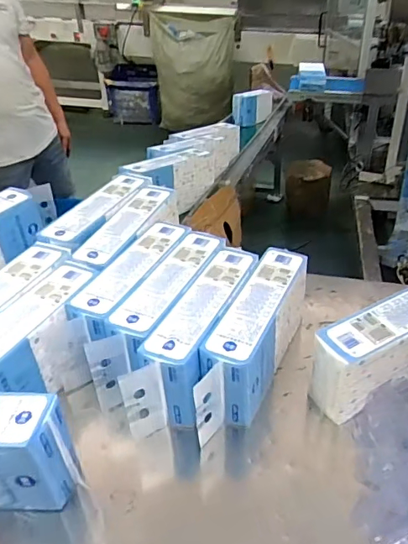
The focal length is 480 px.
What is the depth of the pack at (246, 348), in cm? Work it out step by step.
Edge pixels: (305, 255), (226, 422)
Real span: about 35.5 cm
Span in pixels = sqrt((305 - 226)^2 + (422 - 255)^2) = 185 px
Depth = focal length * real span / span in pixels = 480 * 35.5 / 185 = 92.1 cm
